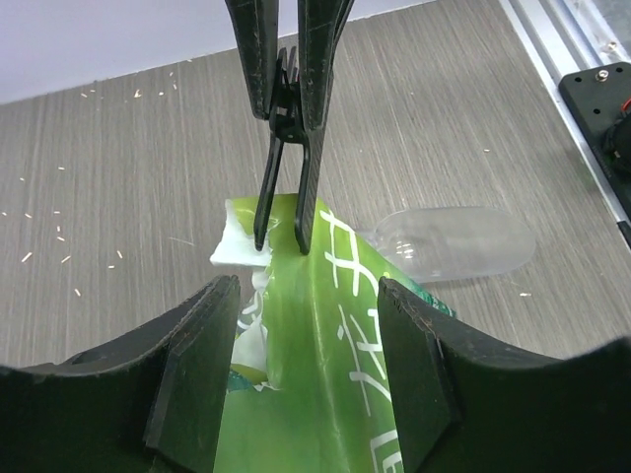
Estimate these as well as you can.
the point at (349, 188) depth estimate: 37.6 centimeters
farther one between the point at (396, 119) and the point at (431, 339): The point at (396, 119)
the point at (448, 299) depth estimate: 32.6 centimeters
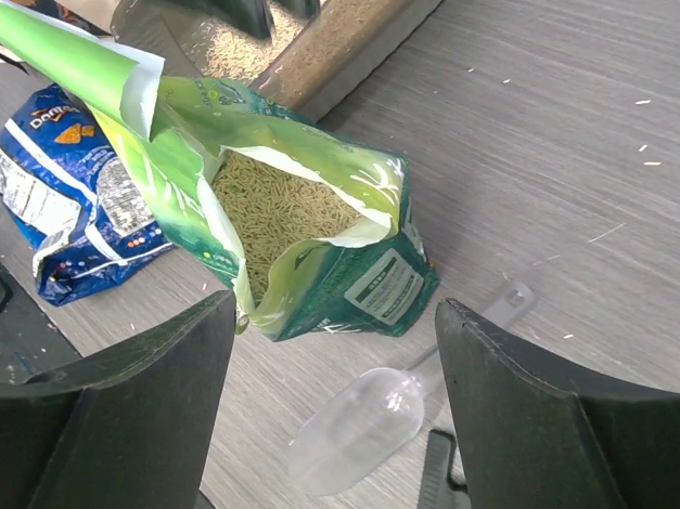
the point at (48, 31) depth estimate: 13.3 centimeters
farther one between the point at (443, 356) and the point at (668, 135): The point at (668, 135)
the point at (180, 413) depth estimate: 10.2 centimeters
